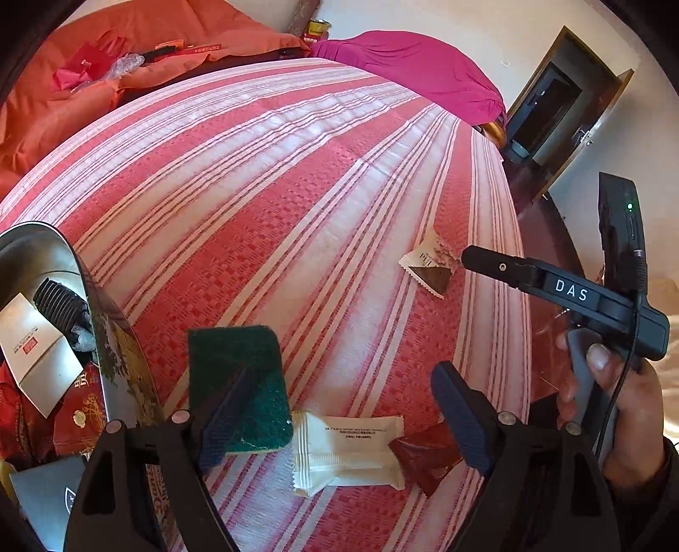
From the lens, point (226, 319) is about 17.4 cm away.
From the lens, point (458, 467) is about 14.9 cm away.
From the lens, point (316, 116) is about 35.4 cm away.
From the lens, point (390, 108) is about 43.7 cm away.
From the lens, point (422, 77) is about 113.9 cm away.
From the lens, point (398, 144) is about 35.0 cm away.
